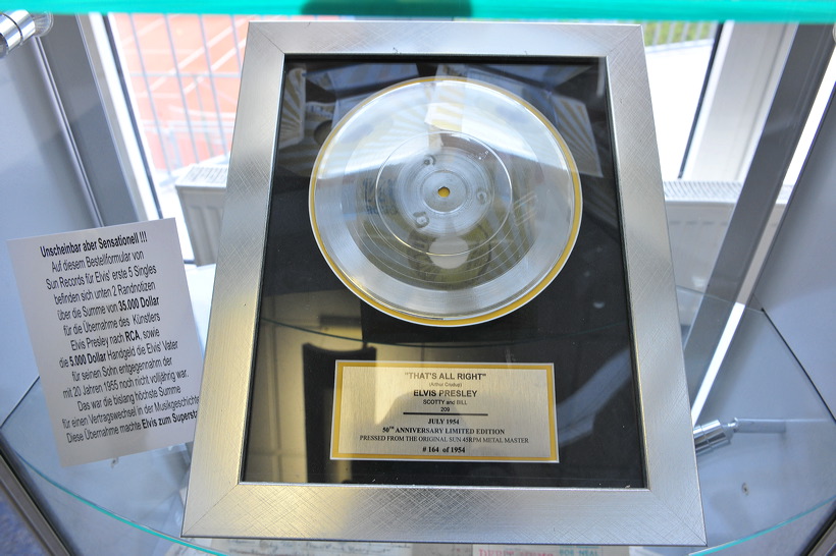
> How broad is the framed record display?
About 29.8 centimetres
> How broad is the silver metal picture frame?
About 29.0 centimetres
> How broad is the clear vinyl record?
About 18.1 centimetres
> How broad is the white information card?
About 15.4 centimetres
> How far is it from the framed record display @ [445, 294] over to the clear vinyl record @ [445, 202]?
About 6.5 centimetres
